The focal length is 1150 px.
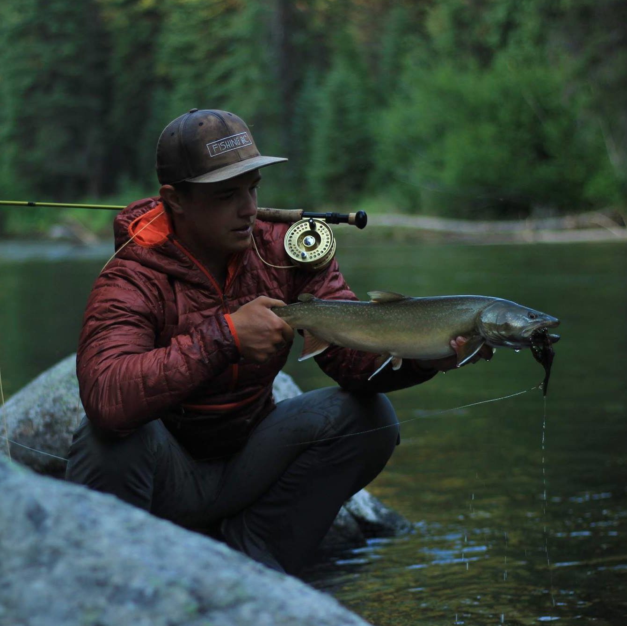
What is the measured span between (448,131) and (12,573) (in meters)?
34.3

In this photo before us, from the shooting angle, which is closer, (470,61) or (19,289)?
(19,289)

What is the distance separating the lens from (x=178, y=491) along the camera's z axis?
3536 mm

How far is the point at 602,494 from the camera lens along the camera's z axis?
5125 millimetres

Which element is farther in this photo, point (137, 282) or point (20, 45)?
point (20, 45)

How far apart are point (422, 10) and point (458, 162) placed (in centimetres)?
2860

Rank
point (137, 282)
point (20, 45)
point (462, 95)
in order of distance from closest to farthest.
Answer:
1. point (137, 282)
2. point (462, 95)
3. point (20, 45)

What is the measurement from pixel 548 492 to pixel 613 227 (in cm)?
2355

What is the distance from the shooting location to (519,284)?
16191mm

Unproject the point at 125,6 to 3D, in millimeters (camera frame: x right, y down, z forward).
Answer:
(-10510, -17158, 64083)

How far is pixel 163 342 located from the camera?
3.49 meters

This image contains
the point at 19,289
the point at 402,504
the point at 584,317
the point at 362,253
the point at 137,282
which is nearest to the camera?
the point at 137,282

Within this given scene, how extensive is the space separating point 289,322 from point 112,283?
21.5 inches

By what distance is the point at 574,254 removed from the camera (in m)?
22.0

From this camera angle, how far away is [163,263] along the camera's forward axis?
3472 millimetres

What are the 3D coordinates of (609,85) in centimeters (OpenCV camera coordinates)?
(800, -613, 3091)

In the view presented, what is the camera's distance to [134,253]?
348 centimetres

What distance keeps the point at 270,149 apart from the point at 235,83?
3.61 meters

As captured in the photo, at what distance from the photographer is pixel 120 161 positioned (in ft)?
210

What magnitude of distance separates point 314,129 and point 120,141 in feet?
53.8

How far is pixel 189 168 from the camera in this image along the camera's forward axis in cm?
340

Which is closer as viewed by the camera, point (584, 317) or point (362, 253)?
point (584, 317)

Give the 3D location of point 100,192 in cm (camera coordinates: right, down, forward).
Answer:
(-1165, -662, 6272)
